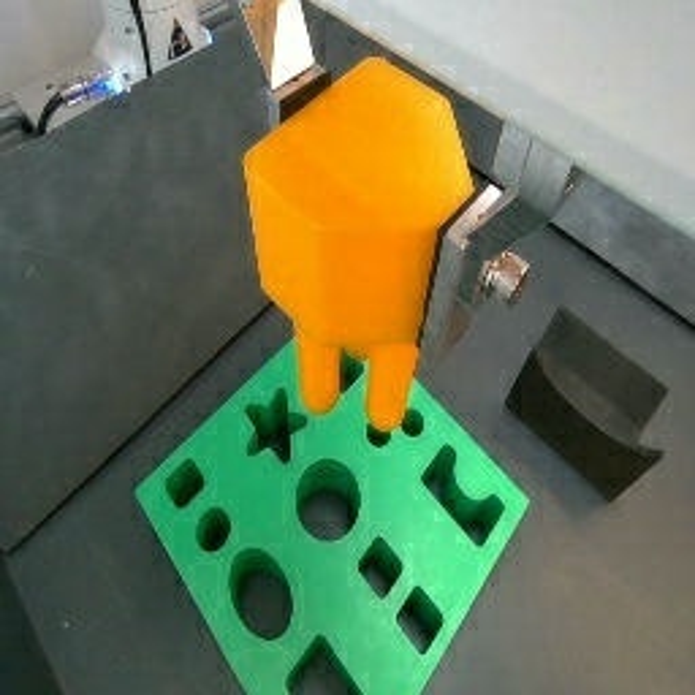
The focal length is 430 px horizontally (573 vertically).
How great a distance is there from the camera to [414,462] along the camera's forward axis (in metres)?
0.36

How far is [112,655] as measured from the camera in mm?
330

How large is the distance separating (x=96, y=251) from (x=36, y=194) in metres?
0.06

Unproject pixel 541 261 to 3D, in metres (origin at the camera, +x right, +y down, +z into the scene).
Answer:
(0.262, -0.086, 0.549)

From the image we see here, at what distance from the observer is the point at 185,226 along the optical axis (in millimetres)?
429

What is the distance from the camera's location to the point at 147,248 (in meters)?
0.41

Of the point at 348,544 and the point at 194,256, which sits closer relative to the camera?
the point at 348,544

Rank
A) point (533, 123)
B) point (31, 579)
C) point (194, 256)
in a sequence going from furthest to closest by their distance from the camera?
point (194, 256) → point (31, 579) → point (533, 123)

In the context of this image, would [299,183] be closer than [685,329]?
Yes

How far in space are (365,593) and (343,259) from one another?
0.826 ft

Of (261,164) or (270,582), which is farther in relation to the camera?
(270,582)

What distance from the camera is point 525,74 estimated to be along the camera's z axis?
67mm

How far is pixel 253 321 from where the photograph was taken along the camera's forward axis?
0.48 meters

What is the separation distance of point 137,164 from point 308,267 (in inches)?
14.00

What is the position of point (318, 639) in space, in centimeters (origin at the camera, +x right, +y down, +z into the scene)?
(-1.5, 15.7, 30.6)

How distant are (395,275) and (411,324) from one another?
1.7cm

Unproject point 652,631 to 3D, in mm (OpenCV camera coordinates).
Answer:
(263, 177, 354)

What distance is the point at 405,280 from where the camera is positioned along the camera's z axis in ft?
0.39

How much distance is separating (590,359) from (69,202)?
20.60 inches

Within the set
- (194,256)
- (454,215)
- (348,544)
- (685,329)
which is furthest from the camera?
(685,329)

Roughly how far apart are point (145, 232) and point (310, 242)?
0.35 m

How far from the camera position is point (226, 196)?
452 mm

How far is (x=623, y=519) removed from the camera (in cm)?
39.7
